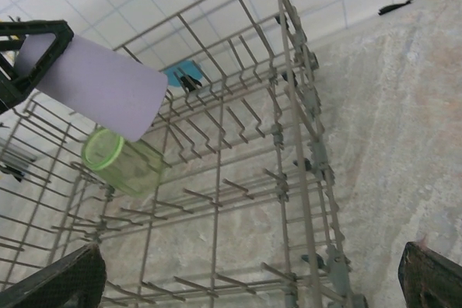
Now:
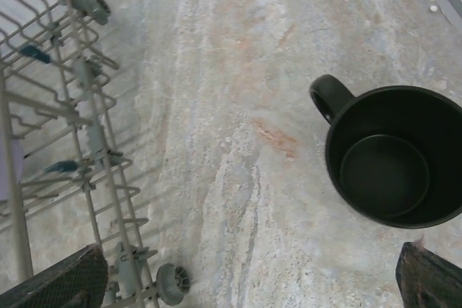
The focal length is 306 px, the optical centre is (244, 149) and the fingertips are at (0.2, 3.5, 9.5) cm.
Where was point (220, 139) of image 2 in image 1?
[418, 185]
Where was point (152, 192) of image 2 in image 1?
[335, 220]
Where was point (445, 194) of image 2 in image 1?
out of view
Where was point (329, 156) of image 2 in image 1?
out of view
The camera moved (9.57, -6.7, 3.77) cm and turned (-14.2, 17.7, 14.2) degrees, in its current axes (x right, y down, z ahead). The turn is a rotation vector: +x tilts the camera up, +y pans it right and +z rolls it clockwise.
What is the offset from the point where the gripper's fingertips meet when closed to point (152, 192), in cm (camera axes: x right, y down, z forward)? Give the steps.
In image 1: (335, 220)
Lens distortion: small
With the camera's turn undone = (335, 220) rotated by (14.2, -17.7, -14.2) degrees = (242, 130)
Disparity in x = 242 - 152 = 90 px
Pixels from centre = 242 - 244 = -2 px
Depth = (focal length * move right - pixels from centre * move ahead) / disparity = (306 * 9.57 - (-2) * 3.77) / 90 = (2928.42 - (-7.54)) / 90 = 2935.96 / 90 = 32.6 cm
Right of the camera ≈ -10.0 cm
Down from the camera ≈ 4.7 cm
From the fingertips = (right, down, depth) - fingertips = (-10.0, 4.7, 32.6) - (0.2, 3.5, 9.5) = (-10.2, 1.2, 23.1) cm
Between the fingers? no
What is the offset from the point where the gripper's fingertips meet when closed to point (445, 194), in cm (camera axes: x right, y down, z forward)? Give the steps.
In image 1: out of view, so can't triangulate
Depth by eye ≈ 19.9 cm
Right of the camera = (x - centre x) * depth / focal length = (445 - 244) * 19.9 / 306 = 13.1 cm
Down from the camera = (y - centre y) * depth / focal length = (194 - 149) * 19.9 / 306 = 2.9 cm
From the fingertips = (right, down, depth) - fingertips = (13.1, 2.9, 19.9) - (0.2, 3.5, 9.5) = (12.9, -0.6, 10.4) cm
Between the fingers? no
